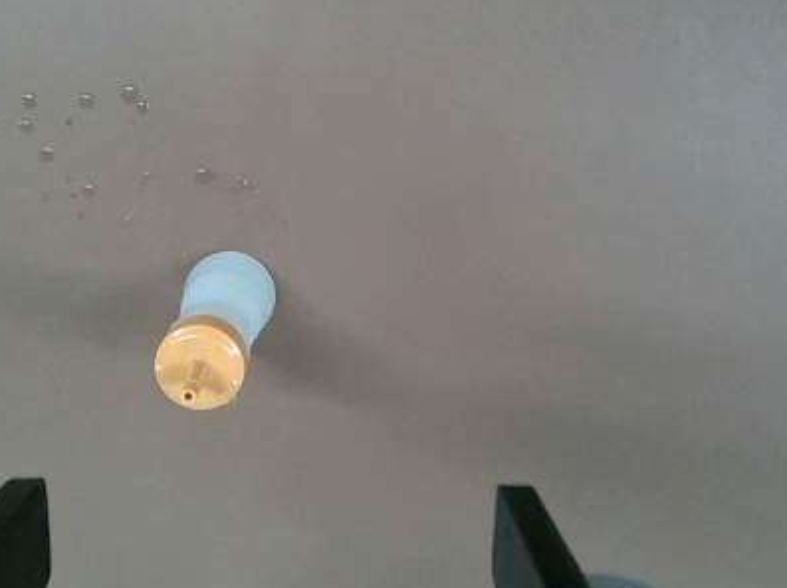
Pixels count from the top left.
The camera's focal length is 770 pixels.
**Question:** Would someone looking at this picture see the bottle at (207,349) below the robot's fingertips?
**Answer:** no

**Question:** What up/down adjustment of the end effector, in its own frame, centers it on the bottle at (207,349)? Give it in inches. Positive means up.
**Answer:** -1.8

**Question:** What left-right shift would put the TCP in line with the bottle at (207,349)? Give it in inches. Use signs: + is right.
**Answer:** -2.2

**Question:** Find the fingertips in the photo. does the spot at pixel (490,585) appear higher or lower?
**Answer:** lower

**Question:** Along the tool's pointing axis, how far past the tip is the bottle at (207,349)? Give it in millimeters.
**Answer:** 277

